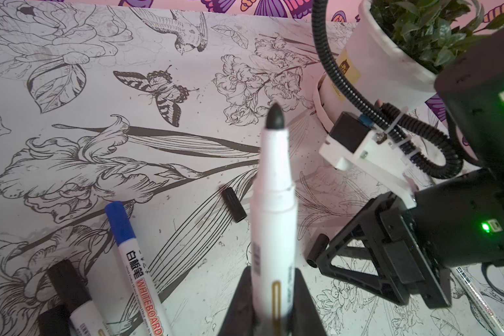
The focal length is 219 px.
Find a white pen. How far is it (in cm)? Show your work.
Pixel: (272, 208)
Endpoints: (251, 228), (296, 228)
Span in the image = 296 − 251 = 45 px
True span ≈ 1.2 cm
Distance from the camera = focal length × true span ÷ span in the image = 219 × 1.2 ÷ 45 = 5.8 cm
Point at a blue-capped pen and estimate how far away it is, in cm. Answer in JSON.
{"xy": [133, 269], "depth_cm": 17.0}
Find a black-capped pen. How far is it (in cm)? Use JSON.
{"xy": [72, 296], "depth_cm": 15.3}
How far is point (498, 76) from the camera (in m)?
0.11
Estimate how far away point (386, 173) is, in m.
0.19
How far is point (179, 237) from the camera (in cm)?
20.5
